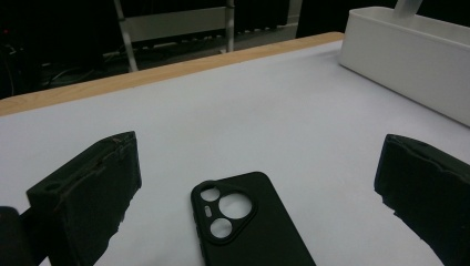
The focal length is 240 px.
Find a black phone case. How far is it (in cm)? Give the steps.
Location: (252, 224)
Edges: (197, 235), (290, 217)
Size in pixels = sqrt((290 - 197)^2 + (235 - 217)^2) = 95 px
Physical size ≈ 7.6 cm
Distance from the camera = focal length * physical size / size in pixels = 240 * 7.6 / 95 = 19.2 cm
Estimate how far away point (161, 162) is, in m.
0.26
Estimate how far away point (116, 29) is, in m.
1.68
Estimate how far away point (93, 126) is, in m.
0.30
